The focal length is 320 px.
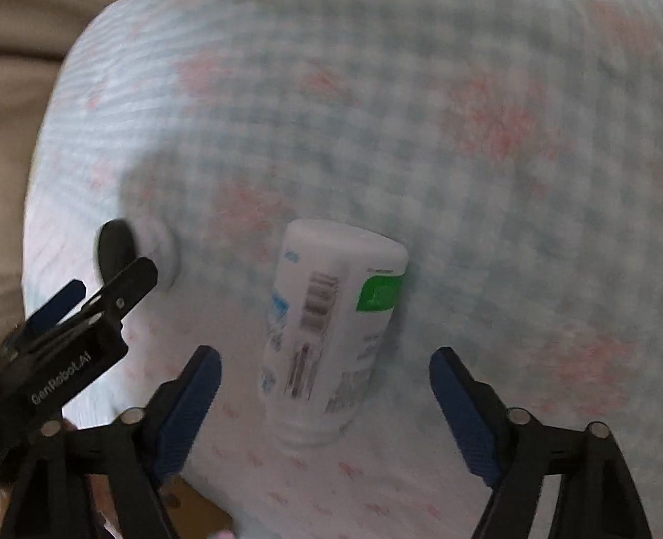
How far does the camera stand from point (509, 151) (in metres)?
0.109

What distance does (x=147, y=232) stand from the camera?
0.176 m

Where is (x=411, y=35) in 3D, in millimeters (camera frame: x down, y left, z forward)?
(-114, -40, 118)

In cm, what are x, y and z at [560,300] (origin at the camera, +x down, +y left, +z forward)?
(1.3, -9.5, 10.4)

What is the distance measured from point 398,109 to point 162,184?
0.551 feet

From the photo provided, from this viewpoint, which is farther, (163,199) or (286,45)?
(163,199)

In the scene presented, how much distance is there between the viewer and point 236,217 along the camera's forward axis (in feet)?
0.564

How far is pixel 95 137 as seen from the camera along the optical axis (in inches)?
9.60

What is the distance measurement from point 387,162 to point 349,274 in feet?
0.208

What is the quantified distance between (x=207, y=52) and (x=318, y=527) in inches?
13.89

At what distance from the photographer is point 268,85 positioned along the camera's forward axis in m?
0.153

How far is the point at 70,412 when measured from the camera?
0.375 metres

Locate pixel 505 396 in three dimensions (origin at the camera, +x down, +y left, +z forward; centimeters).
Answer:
(5.6, -7.8, 11.6)

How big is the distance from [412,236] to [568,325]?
8.0cm

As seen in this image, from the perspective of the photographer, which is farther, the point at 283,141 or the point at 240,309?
the point at 240,309

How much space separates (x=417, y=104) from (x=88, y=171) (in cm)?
33.0

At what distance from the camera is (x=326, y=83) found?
139mm

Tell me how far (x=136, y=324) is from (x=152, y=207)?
0.103 meters

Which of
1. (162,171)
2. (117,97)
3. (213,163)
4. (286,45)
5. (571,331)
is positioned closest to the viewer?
(571,331)

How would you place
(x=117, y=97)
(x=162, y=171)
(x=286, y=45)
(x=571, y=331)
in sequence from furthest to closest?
(x=117, y=97), (x=162, y=171), (x=286, y=45), (x=571, y=331)

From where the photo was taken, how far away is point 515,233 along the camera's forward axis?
11.1 centimetres

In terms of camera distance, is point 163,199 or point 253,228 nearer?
point 253,228

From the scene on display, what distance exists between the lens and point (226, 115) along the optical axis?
0.168m
